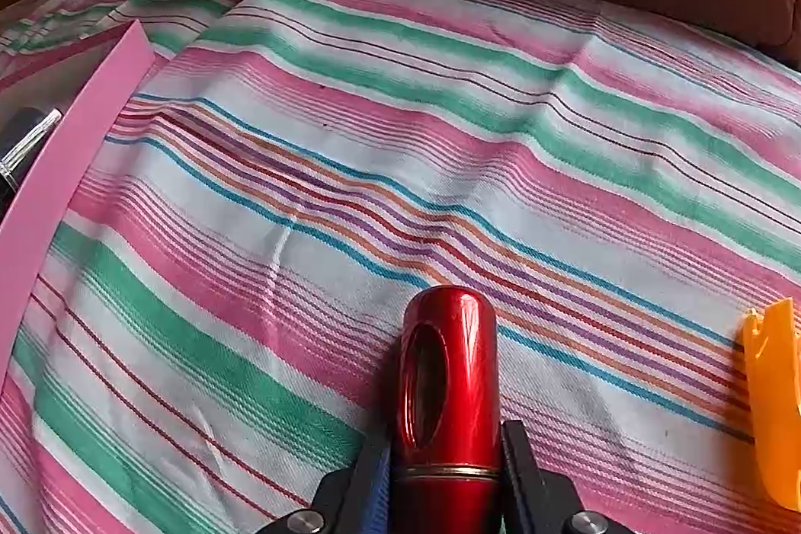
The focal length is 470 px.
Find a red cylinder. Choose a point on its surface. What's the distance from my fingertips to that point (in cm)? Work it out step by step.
Where the fingertips would meet: at (450, 438), depth ≈ 12.9 cm
Red cylinder: at (445, 449), depth ≈ 10.3 cm
Ahead = object depth - fingertip depth = 10.3 - 12.9 = -2.6 cm
Right of the fingertips ≈ -0.1 cm
Down from the fingertips ≈ -0.5 cm
Distance = √(ahead² + right² + down²) = √((-2.6)² + (-0.1)² + (-0.5)²) = 2.6 cm
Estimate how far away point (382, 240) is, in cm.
15.0
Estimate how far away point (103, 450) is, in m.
0.108
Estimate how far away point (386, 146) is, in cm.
17.0
